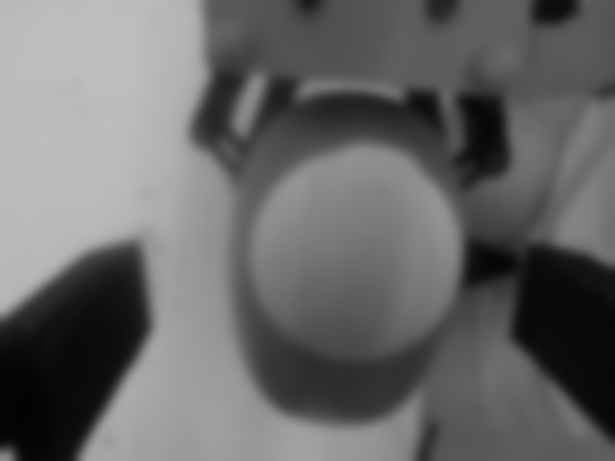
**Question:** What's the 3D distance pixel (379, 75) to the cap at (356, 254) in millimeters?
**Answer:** 42

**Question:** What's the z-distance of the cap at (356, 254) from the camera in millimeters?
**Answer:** 73

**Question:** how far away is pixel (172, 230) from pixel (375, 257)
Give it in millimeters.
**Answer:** 301

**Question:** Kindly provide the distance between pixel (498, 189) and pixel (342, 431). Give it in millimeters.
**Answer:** 308

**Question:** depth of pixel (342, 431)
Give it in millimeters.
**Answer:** 344

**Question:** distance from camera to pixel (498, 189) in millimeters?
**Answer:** 473

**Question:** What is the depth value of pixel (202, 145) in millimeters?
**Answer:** 140

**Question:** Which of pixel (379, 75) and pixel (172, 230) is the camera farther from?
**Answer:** pixel (172, 230)

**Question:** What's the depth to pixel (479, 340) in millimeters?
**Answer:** 467

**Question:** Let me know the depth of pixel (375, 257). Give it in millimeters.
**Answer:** 74

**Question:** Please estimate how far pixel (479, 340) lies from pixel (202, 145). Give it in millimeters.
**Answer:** 424

